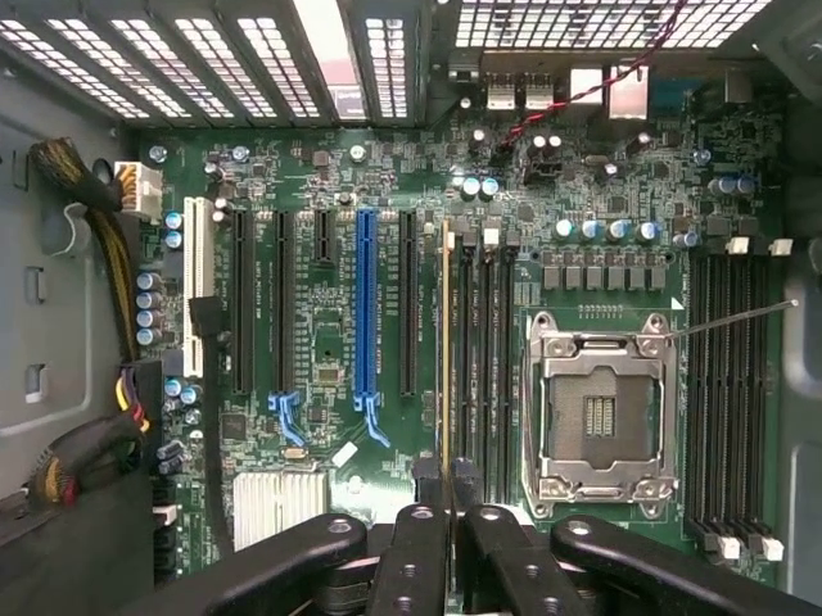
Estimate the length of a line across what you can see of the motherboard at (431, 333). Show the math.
Real span ≈ 31.4 cm
Opposite edges: (142, 329), (779, 338)
Apparent span = sqrt((779 - 142)^2 + (338 - 329)^2) = 637 px
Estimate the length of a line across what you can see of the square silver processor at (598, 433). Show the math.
Real span ≈ 8.3 cm
Opposite edges: (598, 333), (598, 502)
Apparent span = 502 - 333 = 169 px
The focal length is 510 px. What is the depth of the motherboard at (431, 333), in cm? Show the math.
Distance from the camera = focal length * real span / apparent span = 510 * 31.4 / 637 = 25.1 cm
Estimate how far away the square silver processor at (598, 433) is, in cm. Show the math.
Distance from the camera = focal length * real span / apparent span = 510 * 8.3 / 169 = 25.0 cm
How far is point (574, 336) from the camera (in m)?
0.247
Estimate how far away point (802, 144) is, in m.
0.239
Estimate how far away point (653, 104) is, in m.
0.243
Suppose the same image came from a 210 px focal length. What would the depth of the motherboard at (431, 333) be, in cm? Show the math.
Distance from the camera = focal length * real span / apparent span = 210 * 31.4 / 637 = 10.4 cm
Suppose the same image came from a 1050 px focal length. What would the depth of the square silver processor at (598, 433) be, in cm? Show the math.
Distance from the camera = focal length * real span / apparent span = 1050 * 8.3 / 169 = 51.6 cm
